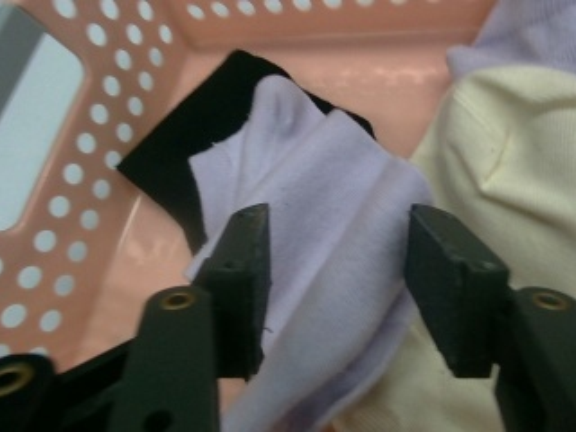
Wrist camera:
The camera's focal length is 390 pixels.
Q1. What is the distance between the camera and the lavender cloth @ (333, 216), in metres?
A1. 0.126m.

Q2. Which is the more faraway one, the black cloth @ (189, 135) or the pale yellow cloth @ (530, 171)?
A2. The black cloth.

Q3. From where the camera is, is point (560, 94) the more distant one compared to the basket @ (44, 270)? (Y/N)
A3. N.

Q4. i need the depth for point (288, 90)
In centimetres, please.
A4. 16.2cm.

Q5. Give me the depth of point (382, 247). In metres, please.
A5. 0.098m.

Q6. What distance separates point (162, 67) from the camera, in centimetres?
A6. 20.6cm.

